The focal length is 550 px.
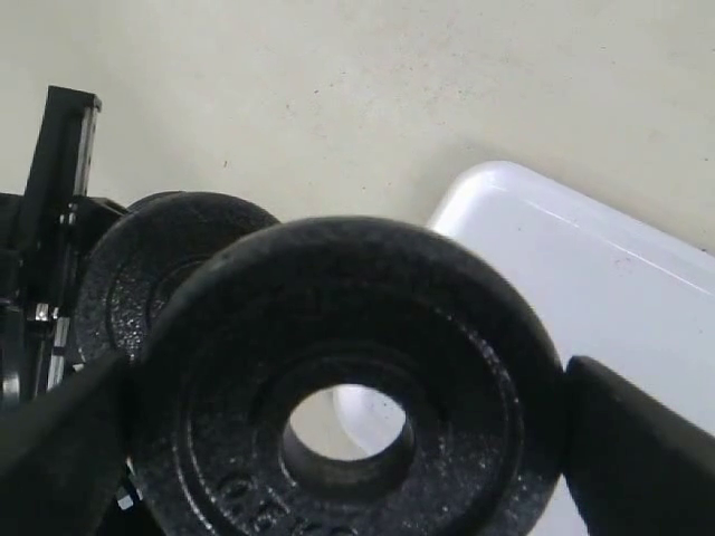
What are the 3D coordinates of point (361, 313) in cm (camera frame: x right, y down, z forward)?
(0.1, 1.1, 8.9)

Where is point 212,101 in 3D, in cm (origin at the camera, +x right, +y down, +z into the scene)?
(-12.4, -12.5, 47.8)

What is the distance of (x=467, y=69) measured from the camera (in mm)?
360

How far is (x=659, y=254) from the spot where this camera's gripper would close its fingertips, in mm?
224

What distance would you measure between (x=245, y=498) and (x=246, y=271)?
33mm

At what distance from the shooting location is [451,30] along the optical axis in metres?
0.371

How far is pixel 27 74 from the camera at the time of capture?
2.106 ft

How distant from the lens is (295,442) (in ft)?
0.267

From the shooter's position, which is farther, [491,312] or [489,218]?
[489,218]

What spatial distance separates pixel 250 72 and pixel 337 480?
1.426 feet

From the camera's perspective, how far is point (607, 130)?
0.309 metres

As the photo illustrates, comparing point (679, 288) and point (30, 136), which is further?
point (30, 136)

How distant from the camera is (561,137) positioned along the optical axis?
12.63 inches

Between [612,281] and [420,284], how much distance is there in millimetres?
239

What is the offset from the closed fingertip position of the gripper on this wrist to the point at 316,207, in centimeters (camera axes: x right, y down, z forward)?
(-2.8, -6.0, 28.1)

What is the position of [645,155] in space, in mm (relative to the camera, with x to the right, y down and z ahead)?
(155, -48, 297)

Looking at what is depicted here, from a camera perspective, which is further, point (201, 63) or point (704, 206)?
point (201, 63)

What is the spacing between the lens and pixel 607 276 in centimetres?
29.4

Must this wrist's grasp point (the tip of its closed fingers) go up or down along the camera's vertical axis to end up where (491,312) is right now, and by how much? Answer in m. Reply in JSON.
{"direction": "up", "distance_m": 0.021}

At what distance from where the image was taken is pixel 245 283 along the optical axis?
0.087m

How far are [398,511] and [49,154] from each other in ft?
1.065

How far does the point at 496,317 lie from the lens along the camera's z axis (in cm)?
9.1

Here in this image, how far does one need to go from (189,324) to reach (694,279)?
267 mm

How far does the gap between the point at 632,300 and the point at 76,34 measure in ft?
1.993

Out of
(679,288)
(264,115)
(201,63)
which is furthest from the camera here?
(201,63)

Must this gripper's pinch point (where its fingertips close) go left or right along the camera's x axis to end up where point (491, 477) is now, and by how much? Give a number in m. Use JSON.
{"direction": "right", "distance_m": 0.024}

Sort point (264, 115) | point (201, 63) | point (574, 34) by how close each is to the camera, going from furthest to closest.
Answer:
point (201, 63) > point (264, 115) > point (574, 34)
